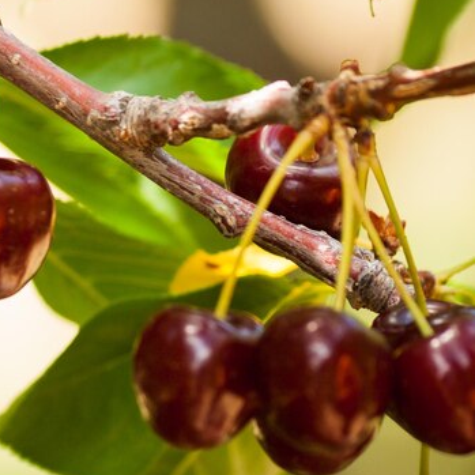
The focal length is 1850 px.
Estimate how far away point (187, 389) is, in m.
0.285
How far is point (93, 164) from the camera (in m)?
0.398
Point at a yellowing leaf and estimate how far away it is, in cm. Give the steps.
Position in the image: (223, 266)
Endpoints: (173, 276), (290, 261)
Span in pixels = sqrt((290 - 173)**2 + (276 - 261)**2) = 118 px
Actual span ~ 2.4 cm
Depth = focal length * actual span / span in pixels = 1850 * 2.4 / 118 = 37.6 cm
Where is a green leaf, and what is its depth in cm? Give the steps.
Position in the image: (101, 395)
Endpoints: (19, 455), (267, 278)
Span in pixels = sqrt((267 - 19)**2 + (455 - 278)**2) = 305 px
Actual span ~ 6.3 cm
Depth = focal length * actual span / span in pixels = 1850 * 6.3 / 305 = 38.2 cm
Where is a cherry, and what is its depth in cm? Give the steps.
Position in the image: (321, 383)
Endpoints: (316, 306), (327, 459)
Span in pixels = sqrt((327 - 316)**2 + (459 - 306)**2) = 153 px
Actual span ~ 2.3 cm
Depth = focal length * actual span / span in pixels = 1850 * 2.3 / 153 = 27.8 cm
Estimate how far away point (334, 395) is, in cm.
27.9
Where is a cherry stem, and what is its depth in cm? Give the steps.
Position in the image: (376, 236)
Endpoints: (332, 129), (422, 334)
Span in pixels = sqrt((422 - 332)**2 + (334 - 129)**2) = 224 px
Actual span ~ 3.5 cm
Depth = focal length * actual span / span in pixels = 1850 * 3.5 / 224 = 28.9 cm
